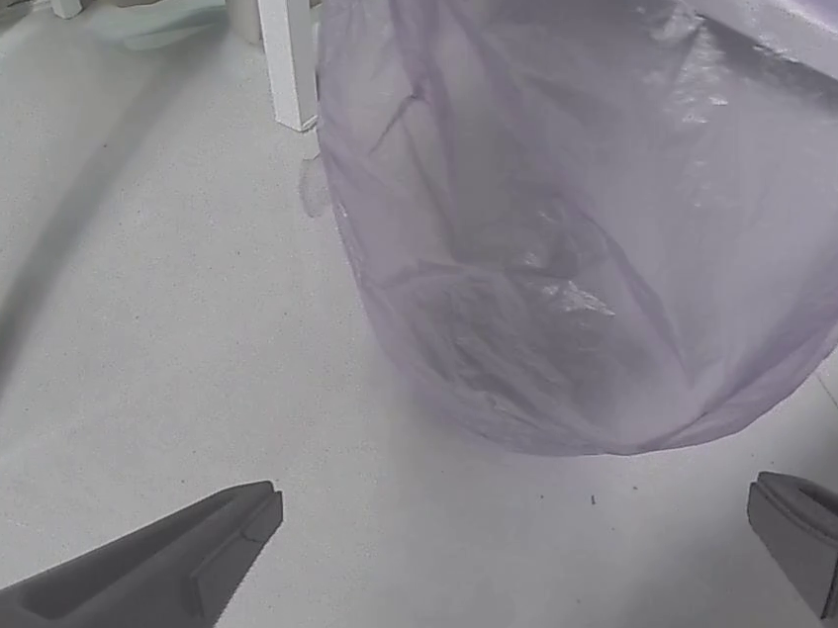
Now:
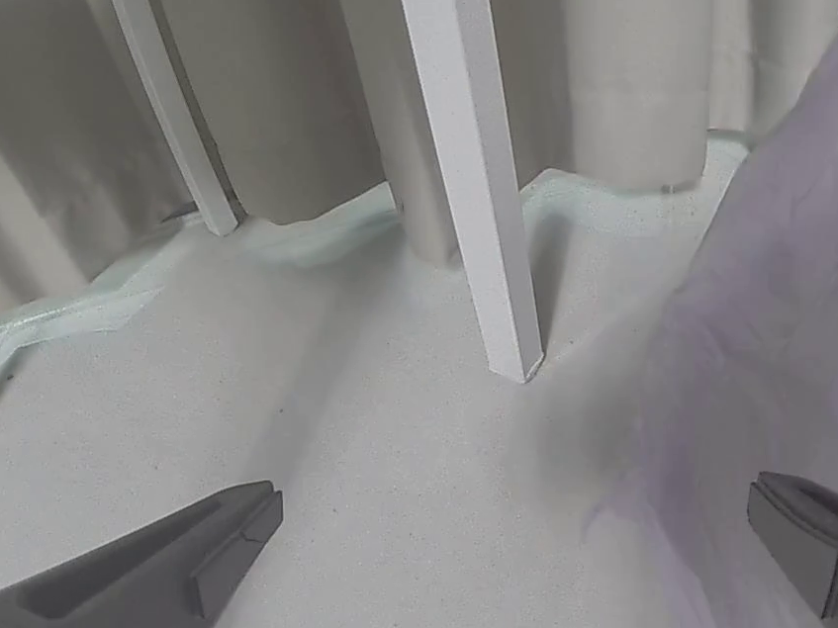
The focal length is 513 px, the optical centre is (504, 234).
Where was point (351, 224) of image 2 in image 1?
[183, 14]
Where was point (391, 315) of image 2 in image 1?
[205, 83]
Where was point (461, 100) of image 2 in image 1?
out of view
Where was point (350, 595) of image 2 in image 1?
[143, 268]
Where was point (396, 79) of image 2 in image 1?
out of view
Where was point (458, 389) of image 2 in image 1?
[248, 134]
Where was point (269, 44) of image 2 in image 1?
out of view
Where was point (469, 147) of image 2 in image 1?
out of view
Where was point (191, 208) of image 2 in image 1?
out of view
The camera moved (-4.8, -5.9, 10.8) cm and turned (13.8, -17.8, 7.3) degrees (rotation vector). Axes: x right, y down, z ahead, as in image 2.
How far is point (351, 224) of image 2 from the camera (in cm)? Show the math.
Same point in image 1: (183, 14)
Lens distortion: too large to triangulate
Estimated depth: about 48.1 cm
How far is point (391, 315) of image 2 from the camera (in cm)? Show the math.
Same point in image 1: (205, 83)
Lens distortion: too large to triangulate
Estimated depth: about 37.2 cm
